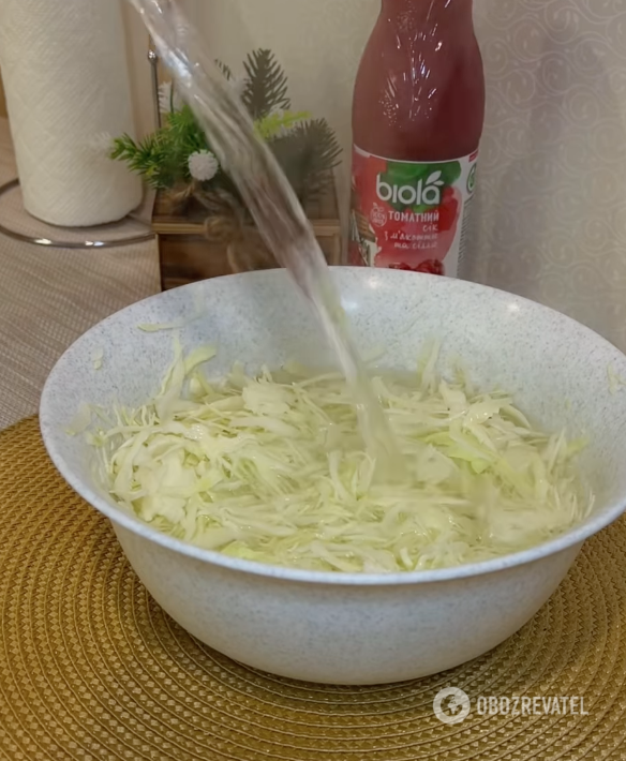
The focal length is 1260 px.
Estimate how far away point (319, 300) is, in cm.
70.6
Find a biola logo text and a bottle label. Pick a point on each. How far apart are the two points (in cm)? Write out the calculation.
Biola logo text: pixel (412, 191), depth ≈ 75.6 cm
Bottle label: pixel (411, 212), depth ≈ 76.2 cm
Offset across the image ≈ 1.2 cm
Depth offset = 76.2 − 75.6 = 0.6 cm
Distance = √(offset across the image² + depth offset²) = √(1.2² + 0.6²) = 1.3 cm
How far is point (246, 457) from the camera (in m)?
0.657
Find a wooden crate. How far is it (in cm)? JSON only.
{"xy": [214, 258], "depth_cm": 85.7}
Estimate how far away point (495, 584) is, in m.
0.543
